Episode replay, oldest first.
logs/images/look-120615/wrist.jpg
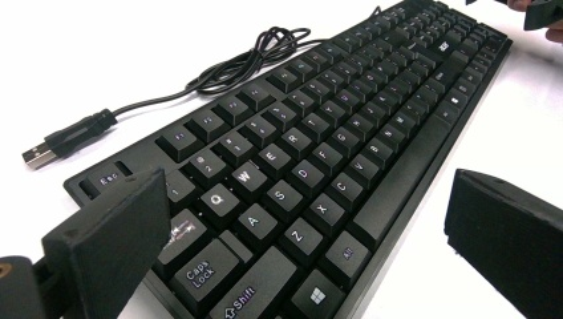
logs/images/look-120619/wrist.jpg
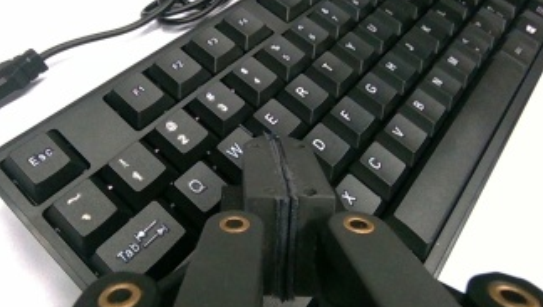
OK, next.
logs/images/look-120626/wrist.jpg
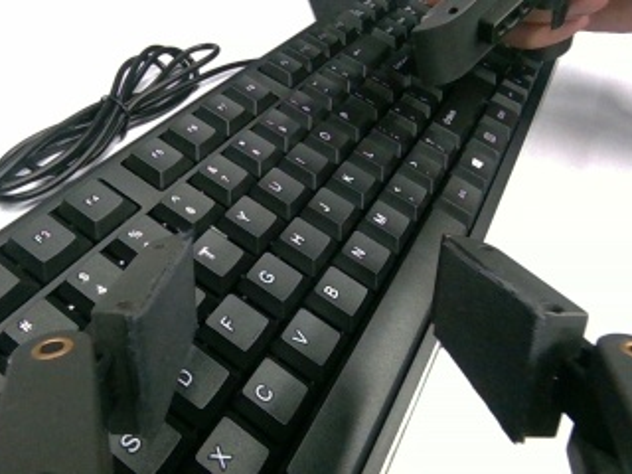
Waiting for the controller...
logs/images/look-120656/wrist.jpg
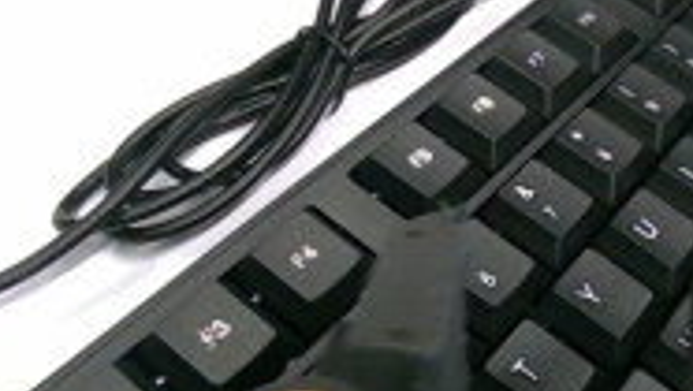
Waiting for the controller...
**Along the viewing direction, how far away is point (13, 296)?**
15.5 cm

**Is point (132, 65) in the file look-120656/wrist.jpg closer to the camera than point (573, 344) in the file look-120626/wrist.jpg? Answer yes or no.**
no

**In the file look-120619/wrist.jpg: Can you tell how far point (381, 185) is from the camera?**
12.9 cm

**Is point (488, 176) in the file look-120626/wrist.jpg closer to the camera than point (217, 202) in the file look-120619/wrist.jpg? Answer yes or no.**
no

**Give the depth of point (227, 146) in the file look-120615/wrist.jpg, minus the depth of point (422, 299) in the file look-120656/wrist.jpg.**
6.9 cm

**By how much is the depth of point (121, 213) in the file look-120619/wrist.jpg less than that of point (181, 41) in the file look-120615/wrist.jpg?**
13.6 cm

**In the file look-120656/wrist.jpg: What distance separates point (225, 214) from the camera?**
16.6 cm

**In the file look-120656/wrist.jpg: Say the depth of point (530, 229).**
14.0 cm

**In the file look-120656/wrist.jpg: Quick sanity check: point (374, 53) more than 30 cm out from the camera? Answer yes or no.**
no

